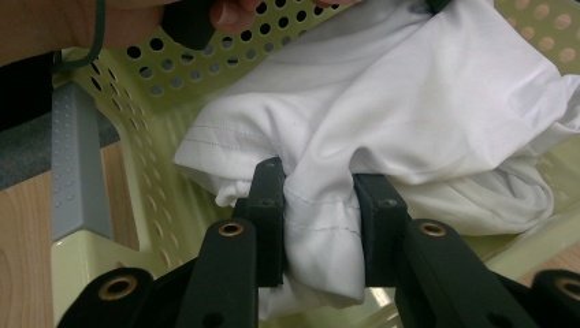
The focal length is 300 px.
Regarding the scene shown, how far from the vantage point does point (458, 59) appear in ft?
0.400

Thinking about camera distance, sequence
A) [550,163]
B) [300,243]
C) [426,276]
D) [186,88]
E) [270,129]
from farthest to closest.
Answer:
[186,88] → [550,163] → [270,129] → [300,243] → [426,276]

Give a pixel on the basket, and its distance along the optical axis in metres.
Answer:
(157, 116), 0.226 metres

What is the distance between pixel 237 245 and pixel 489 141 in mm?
91

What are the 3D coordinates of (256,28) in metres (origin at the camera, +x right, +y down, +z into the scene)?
(-0.024, -0.099, 0.215)

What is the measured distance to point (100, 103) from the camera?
0.146 meters

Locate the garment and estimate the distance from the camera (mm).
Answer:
(383,116), 95 mm

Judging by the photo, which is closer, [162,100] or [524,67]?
[524,67]

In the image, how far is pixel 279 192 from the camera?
81mm

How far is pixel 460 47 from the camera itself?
0.127m

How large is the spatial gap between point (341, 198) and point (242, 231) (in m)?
0.031

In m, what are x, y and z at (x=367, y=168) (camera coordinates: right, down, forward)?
(0.024, 0.002, 0.093)

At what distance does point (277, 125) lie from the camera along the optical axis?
0.098 meters

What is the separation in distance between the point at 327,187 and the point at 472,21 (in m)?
0.121

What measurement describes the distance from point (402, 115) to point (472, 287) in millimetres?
58

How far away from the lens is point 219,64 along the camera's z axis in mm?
224

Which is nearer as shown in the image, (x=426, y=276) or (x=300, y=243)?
(x=426, y=276)

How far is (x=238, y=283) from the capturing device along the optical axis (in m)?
0.053

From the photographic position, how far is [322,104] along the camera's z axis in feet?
0.342
